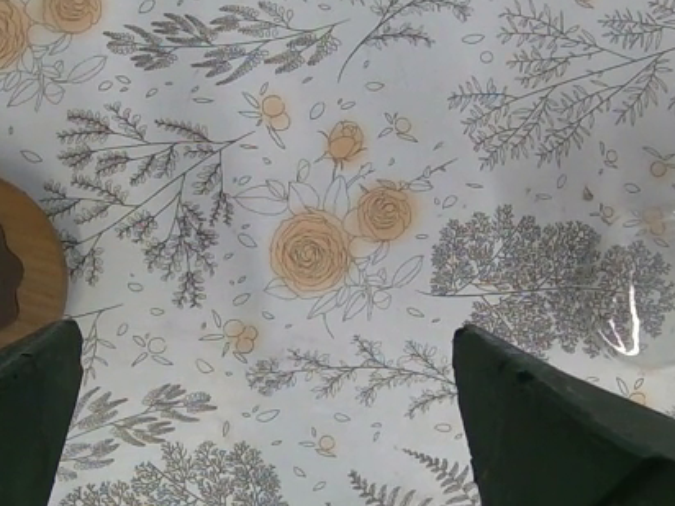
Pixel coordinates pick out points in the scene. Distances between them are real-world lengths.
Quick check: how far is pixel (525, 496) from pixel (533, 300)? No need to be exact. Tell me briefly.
Somewhere around 23 centimetres.
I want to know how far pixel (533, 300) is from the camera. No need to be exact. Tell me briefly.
About 33 centimetres.
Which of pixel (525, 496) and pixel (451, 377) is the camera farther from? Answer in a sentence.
Pixel (451, 377) lies farther out.
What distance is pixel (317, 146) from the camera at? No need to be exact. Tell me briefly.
Somewhere near 31 centimetres.
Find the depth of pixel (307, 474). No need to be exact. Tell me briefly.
31 centimetres or so.
